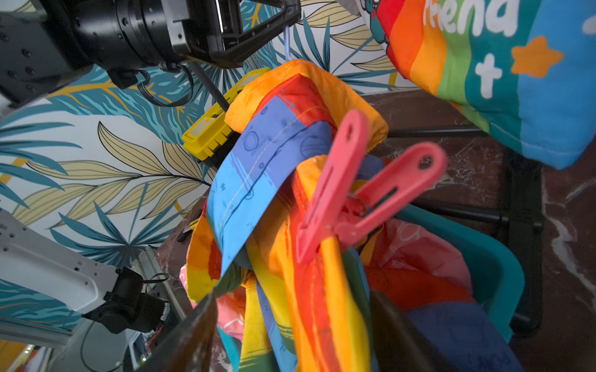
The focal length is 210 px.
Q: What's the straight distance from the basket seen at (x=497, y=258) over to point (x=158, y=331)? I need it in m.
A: 0.589
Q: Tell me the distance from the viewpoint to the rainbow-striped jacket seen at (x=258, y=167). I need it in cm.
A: 14.3
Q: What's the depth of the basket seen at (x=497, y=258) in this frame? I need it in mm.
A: 189
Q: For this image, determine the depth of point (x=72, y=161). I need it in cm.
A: 56.2
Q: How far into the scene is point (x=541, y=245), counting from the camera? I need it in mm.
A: 235
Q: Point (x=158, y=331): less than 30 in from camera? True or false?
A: true
